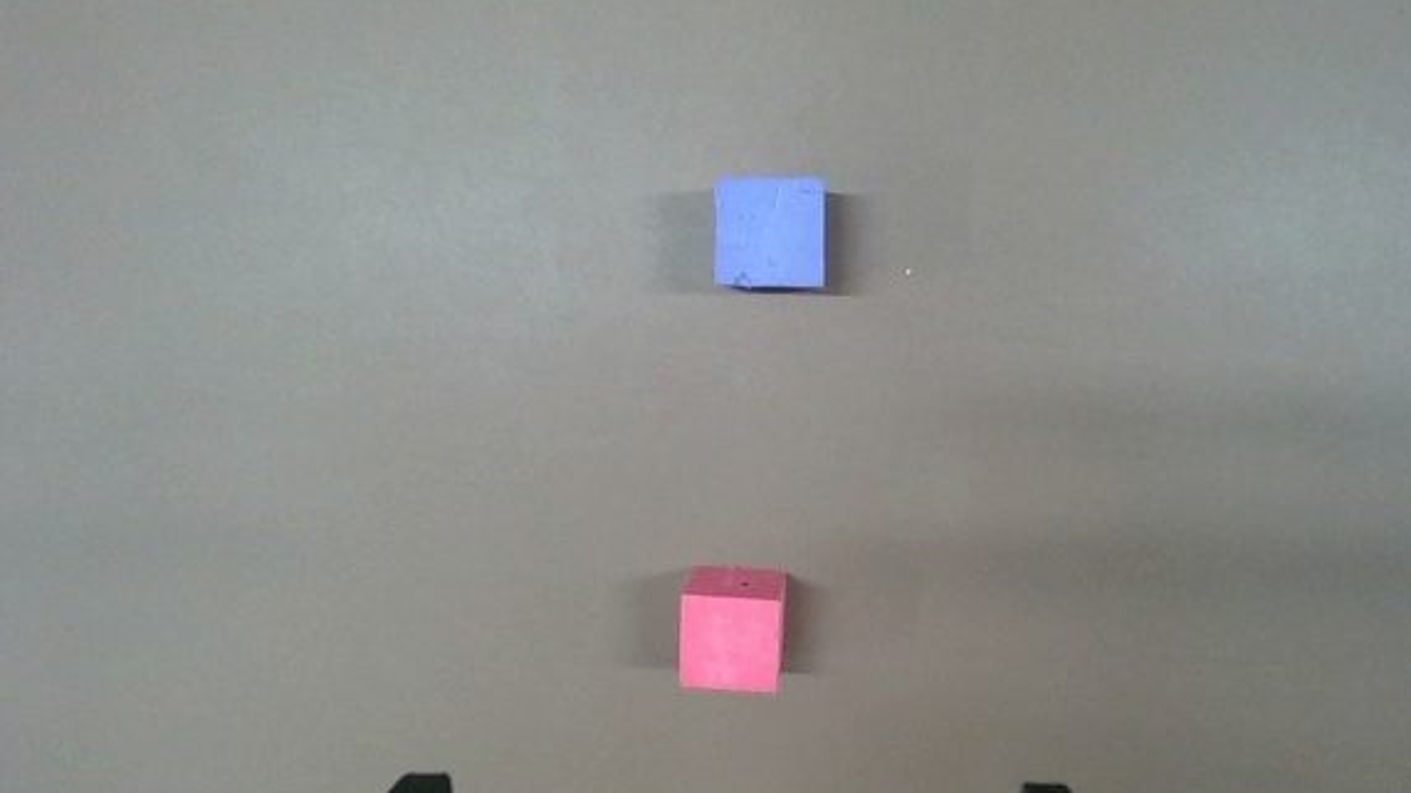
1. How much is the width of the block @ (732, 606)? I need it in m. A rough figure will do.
0.06
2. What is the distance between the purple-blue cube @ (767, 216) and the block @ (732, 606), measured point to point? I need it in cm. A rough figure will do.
23
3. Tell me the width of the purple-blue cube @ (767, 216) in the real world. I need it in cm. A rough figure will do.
6
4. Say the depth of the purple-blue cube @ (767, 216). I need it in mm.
533
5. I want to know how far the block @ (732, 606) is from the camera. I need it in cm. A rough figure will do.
58
